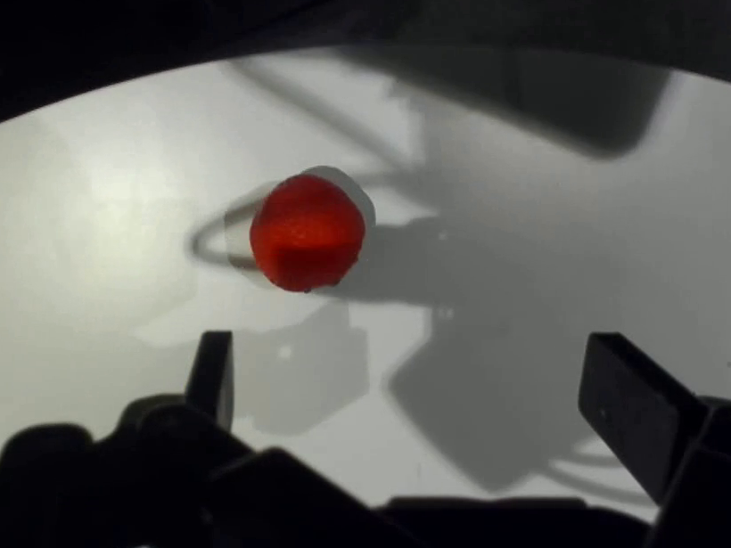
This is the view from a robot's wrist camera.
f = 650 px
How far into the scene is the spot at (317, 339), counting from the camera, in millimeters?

It's 290 millimeters away.

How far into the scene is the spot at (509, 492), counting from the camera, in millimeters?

It's 313 millimeters away.

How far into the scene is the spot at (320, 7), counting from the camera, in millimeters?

It's 940 millimeters away.

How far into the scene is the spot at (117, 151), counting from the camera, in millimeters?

It's 265 millimeters away.

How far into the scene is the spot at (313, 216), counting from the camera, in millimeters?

It's 236 millimeters away.

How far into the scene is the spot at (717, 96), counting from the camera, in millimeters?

It's 289 millimeters away.

